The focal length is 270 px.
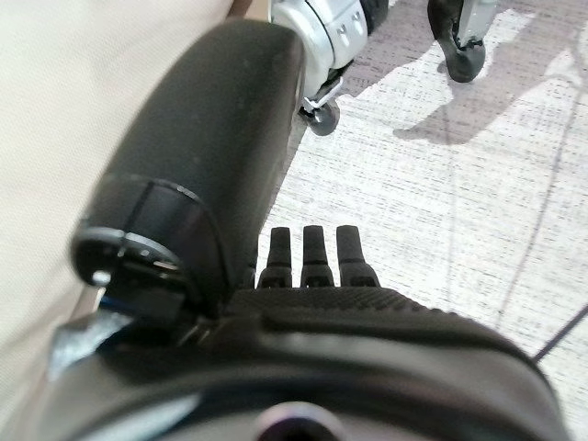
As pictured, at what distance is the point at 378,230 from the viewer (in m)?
0.613

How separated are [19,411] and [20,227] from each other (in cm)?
32.3

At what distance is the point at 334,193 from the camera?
2.079ft

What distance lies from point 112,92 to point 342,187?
1.531ft

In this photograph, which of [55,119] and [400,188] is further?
[400,188]

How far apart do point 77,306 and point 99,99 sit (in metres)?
0.310

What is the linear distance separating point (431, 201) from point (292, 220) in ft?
0.982

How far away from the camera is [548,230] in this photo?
0.544 metres

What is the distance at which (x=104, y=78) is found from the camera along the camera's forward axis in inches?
12.96

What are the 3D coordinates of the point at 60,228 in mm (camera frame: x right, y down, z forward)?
(-272, 13, 357)

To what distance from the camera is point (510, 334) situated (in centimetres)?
55.7

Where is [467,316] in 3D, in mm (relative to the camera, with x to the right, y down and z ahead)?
(405, 204, 575)

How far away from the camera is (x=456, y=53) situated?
1.767ft

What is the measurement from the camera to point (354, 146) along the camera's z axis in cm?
62.6

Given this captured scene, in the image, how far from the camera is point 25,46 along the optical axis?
0.295 metres

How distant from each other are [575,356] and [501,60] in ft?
2.014

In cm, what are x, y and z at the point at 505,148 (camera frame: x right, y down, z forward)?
(47.5, -14.3, 56.2)

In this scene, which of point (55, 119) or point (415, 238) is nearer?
point (55, 119)

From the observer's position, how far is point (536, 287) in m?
0.548

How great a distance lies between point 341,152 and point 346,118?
80 mm

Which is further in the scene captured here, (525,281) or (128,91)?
(525,281)
